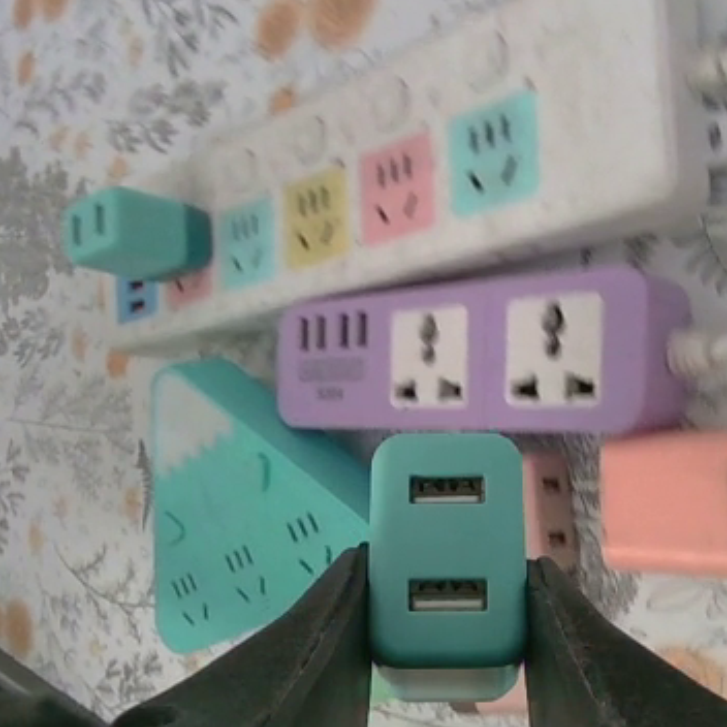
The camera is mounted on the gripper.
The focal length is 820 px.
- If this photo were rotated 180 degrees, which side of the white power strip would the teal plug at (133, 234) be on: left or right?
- right
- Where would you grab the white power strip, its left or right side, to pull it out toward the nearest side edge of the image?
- right
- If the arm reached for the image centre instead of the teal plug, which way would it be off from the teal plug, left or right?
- right
